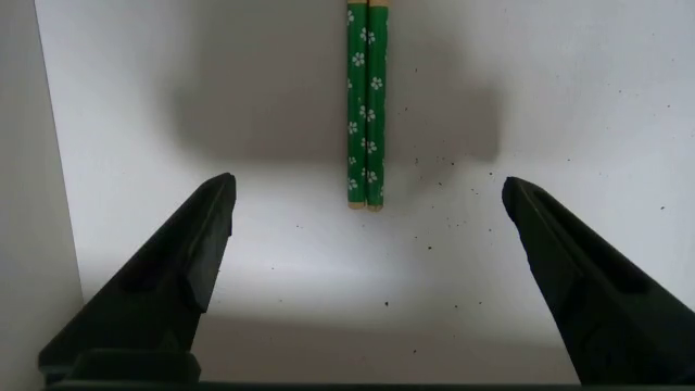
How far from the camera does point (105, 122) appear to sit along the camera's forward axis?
0.484ft

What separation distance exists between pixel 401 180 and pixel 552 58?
7.5cm

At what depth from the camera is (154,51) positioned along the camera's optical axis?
0.138 meters

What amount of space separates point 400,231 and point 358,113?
56 mm

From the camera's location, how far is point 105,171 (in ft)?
0.510

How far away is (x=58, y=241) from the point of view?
15.7 cm

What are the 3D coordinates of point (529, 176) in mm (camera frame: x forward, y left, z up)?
(151, -77, 9)

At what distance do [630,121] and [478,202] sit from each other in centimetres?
6.8

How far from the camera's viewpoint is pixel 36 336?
0.497 feet

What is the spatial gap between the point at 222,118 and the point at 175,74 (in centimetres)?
2.4

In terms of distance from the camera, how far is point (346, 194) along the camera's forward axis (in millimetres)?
155

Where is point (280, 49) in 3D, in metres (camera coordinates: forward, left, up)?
(0.137, 0.026, 0.057)

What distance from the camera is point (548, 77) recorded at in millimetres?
139

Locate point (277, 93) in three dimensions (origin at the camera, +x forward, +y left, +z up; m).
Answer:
(0.143, 0.028, 0.041)

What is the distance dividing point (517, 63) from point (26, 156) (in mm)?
194

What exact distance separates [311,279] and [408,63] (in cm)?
10.5

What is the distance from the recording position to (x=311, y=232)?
16.1cm

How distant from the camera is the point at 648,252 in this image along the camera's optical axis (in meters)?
0.161
